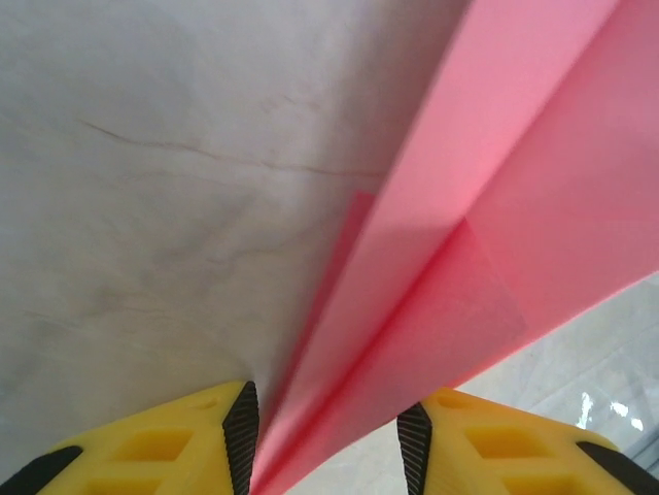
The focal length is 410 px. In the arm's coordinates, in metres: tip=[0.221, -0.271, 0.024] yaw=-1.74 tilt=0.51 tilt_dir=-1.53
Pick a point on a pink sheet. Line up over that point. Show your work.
Pink sheet: at (381, 329)
Going straight down, the gripper lands at: (314, 386)
Error right in the image ≈ 0.019 m
Error up in the image ≈ 0.010 m
Image right, in the arm's axes = (cos(yaw), sin(yaw)) = (cos(-1.74), sin(-1.74)) = (-0.168, -0.986)
Image up, in the arm's axes = (-sin(yaw), cos(yaw)) = (0.986, -0.168)
Move = error right × image right + error up × image up = 0.019 × (-0.168, -0.986) + 0.010 × (0.986, -0.168) = (0.007, -0.020) m
New position = tip + move = (0.221, -0.271) + (0.007, -0.020) = (0.228, -0.291) m
Distance to move = √(0.007² + (-0.020)²) = 0.021 m
Lined up to begin with (within 0.02 m)? 0.021 ≥ 0.02, so no
